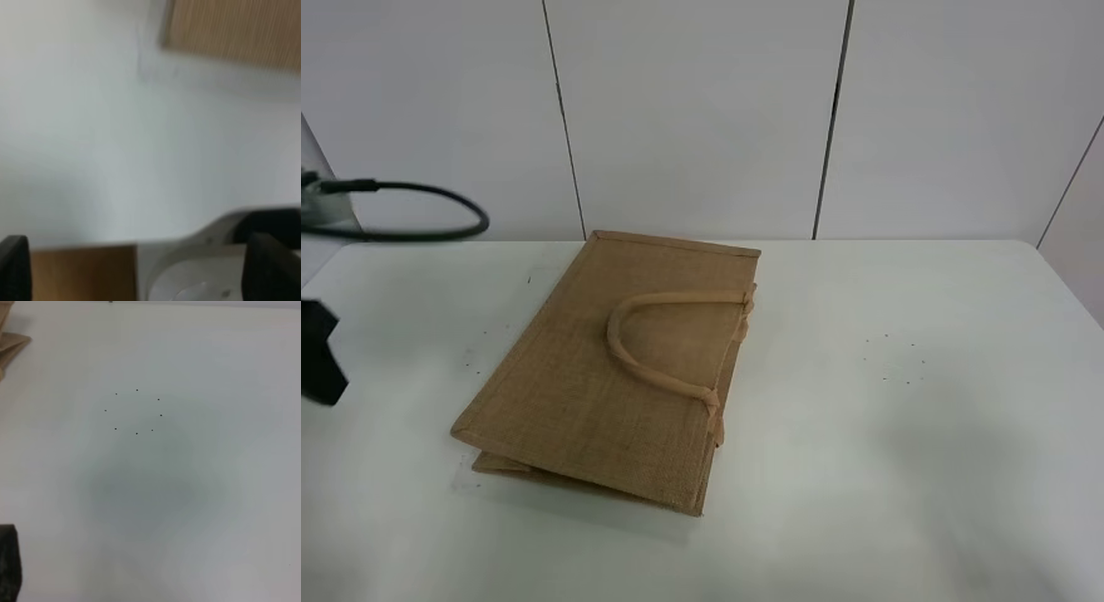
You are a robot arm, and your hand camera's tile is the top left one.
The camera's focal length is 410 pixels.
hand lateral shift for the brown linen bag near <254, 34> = 94mm to the right
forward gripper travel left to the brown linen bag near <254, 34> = 221mm
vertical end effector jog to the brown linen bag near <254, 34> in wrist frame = 44mm up
